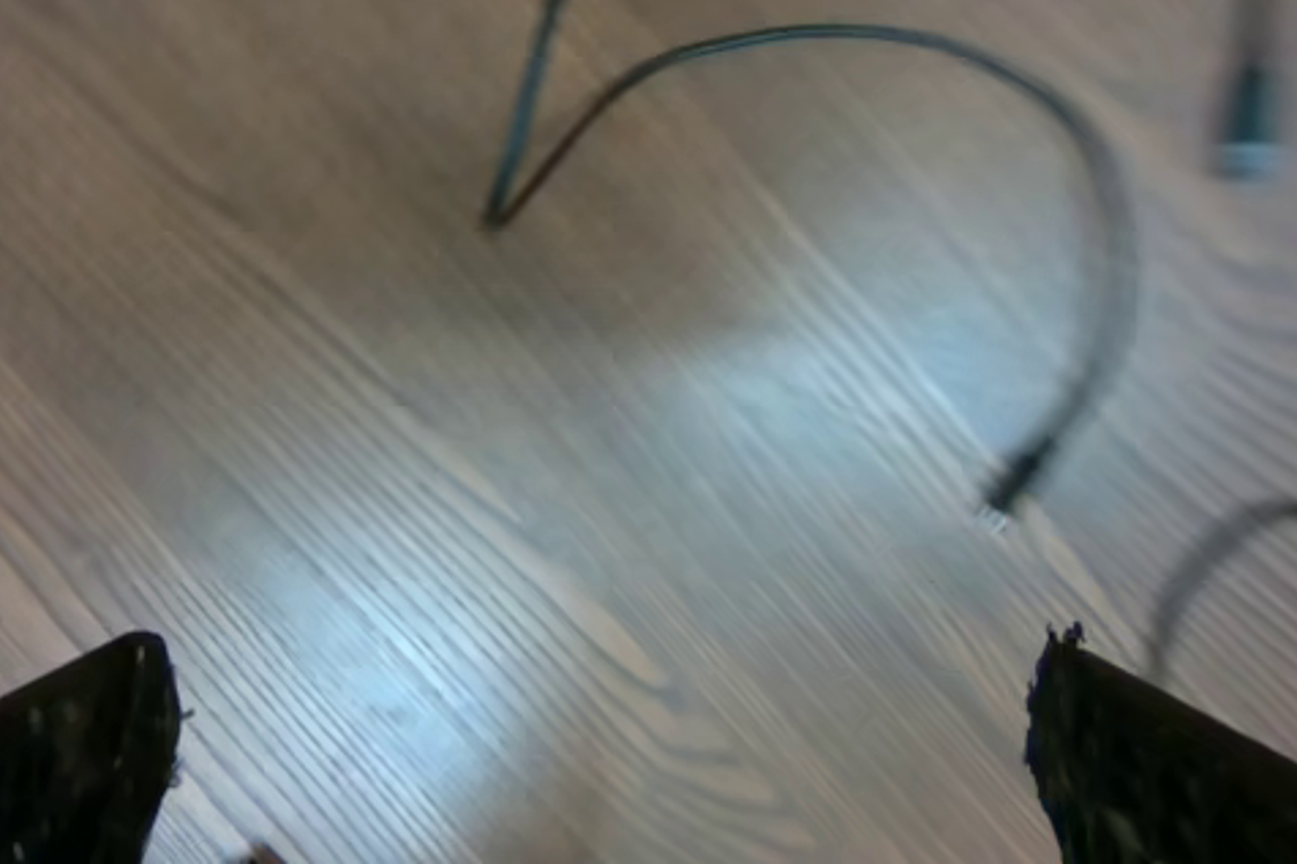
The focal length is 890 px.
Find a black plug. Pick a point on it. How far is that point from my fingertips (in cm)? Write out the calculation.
Where the fingertips would meet: pixel (607, 688), depth ~ 9.5 cm
Black plug: pixel (1246, 153), depth ~ 31.9 cm
Ahead = object depth - fingertip depth = 31.9 - 9.5 = 22.4 cm
Right of the fingertips ~ 23.1 cm
Down from the fingertips ~ -11.4 cm
Total distance = sqrt(ahead**2 + right**2 + down**2) = sqrt(22.4**2 + 23.1**2 + (-11.4)**2) = 34.1 cm
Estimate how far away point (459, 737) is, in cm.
38.1
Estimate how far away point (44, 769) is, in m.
0.074
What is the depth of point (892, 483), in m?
0.349
